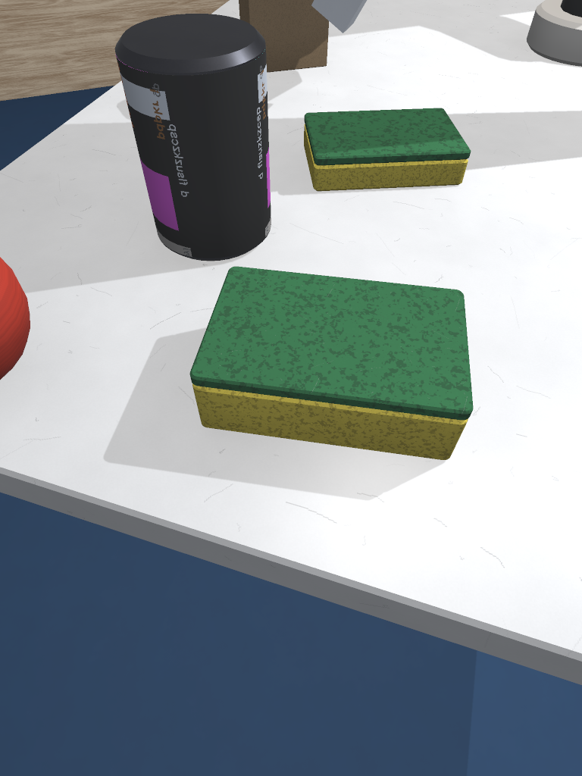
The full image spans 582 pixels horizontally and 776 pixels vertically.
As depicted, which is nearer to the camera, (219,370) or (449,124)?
(219,370)

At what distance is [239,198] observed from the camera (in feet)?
0.925

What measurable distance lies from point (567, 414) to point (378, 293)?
0.352 ft

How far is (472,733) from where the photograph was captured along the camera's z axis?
915 millimetres

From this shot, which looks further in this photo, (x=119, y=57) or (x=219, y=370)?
(x=119, y=57)

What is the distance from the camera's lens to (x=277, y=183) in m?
0.370

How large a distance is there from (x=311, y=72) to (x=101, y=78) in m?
2.752

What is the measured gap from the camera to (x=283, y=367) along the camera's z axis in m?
0.208

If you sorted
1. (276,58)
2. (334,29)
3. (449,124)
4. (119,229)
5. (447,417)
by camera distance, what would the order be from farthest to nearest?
(334,29) → (276,58) → (449,124) → (119,229) → (447,417)

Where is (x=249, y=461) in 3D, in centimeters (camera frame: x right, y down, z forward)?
(-1.8, 3.3, 22.3)

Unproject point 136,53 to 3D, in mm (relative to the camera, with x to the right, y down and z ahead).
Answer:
(-71, -154, 231)

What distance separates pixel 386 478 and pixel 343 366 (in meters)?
0.053

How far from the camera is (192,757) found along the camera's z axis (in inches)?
35.08

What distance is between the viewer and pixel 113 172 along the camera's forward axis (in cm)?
37.9

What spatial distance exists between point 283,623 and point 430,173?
3.053 ft

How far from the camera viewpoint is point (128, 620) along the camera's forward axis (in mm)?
1032

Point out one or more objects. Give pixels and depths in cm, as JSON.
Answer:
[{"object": "sponge", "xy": [383, 149], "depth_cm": 35.0}]

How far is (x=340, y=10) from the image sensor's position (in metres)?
0.374
